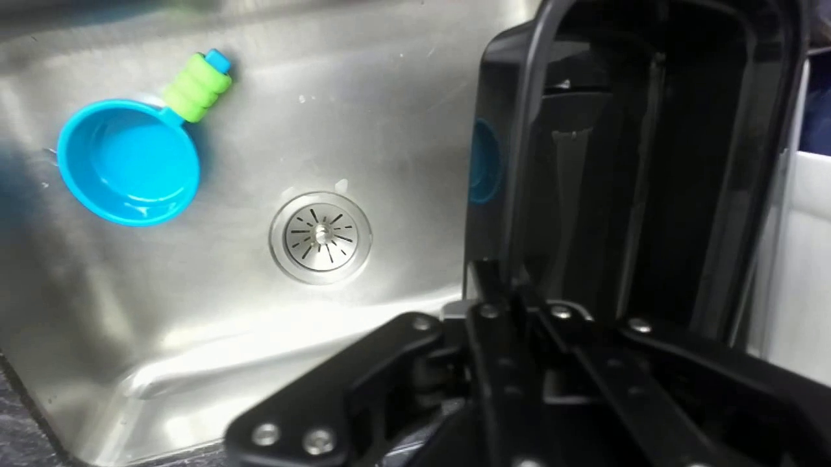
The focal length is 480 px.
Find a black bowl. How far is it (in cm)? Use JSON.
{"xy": [639, 168], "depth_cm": 23.9}
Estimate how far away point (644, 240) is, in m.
0.24
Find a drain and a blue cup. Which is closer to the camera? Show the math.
Drain: at (321, 233), depth ~ 54.5 cm
Blue cup: at (130, 162), depth ~ 46.9 cm
Compare the depths: 46.9 < 54.5
Answer: blue cup
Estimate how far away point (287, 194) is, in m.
0.52
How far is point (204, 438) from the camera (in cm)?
48.7
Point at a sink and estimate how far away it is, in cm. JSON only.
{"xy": [389, 130], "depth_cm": 51.1}
